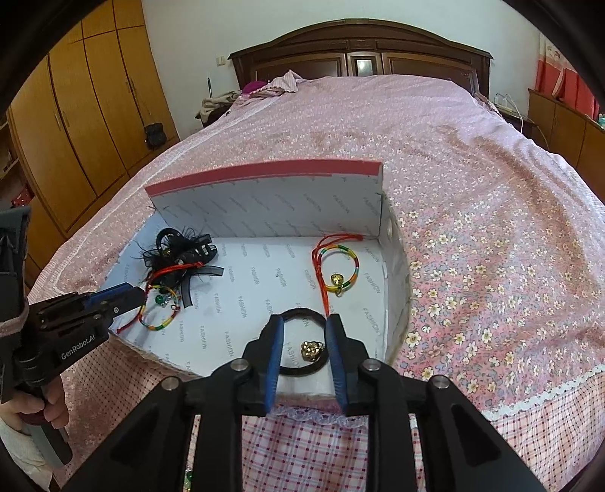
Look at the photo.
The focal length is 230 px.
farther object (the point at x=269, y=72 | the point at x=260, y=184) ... The point at x=269, y=72.
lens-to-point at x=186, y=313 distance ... 19.5 centimeters.
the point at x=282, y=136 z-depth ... 48.6 centimeters.
